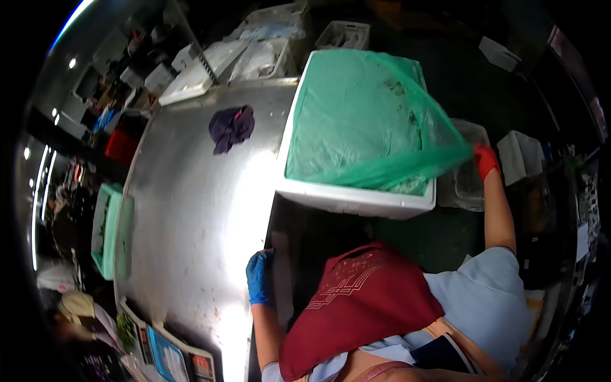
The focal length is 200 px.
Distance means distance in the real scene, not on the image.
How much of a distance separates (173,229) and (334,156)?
0.707m

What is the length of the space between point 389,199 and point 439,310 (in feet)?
1.115

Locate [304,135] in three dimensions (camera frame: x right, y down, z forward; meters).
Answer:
(-0.027, -0.152, 0.522)

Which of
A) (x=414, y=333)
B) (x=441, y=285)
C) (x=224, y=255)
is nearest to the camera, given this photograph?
(x=414, y=333)

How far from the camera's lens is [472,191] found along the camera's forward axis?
4.130 feet

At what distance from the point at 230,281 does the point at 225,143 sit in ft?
1.627

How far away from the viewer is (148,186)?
71.3cm

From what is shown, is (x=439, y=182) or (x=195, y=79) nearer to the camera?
(x=195, y=79)

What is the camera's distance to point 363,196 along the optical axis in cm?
49.2

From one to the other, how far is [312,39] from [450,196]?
162.9cm

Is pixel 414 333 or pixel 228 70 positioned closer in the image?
pixel 414 333

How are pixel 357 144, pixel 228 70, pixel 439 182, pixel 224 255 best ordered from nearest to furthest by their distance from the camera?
pixel 357 144, pixel 224 255, pixel 228 70, pixel 439 182

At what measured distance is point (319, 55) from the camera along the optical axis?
23.48 inches

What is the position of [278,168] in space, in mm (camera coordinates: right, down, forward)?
(-116, -71, 619)

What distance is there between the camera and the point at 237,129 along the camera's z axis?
0.667 metres

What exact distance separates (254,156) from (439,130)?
0.598 metres

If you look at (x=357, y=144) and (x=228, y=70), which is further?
(x=228, y=70)

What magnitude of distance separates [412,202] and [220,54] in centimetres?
123.2

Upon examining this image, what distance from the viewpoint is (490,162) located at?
13.10 inches

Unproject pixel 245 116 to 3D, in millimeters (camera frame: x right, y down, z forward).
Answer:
(-274, -291, 694)

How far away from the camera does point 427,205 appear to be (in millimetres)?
448

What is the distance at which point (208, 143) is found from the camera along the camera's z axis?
695mm

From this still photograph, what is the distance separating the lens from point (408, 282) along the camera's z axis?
0.223 m
